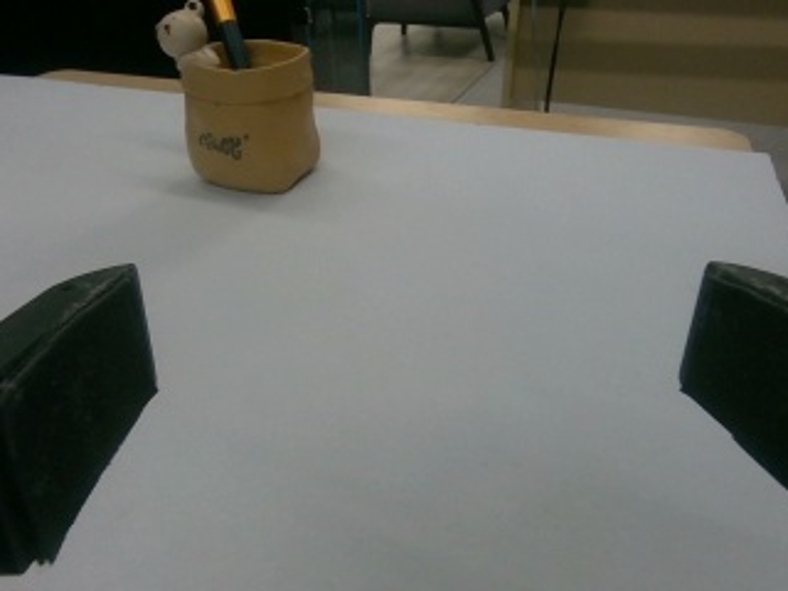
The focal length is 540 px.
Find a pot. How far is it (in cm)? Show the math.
Pixel: (249, 114)
Endpoints: (187, 123), (314, 112)
Size in pixels = √((314 − 187)² + (123 − 112)²) = 127 px
True size ≈ 7.8 cm
Depth = focal length × true size / size in pixels = 540 × 7.8 / 127 = 33.2 cm
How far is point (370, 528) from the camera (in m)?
0.16
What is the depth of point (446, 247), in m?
0.27
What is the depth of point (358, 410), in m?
0.19
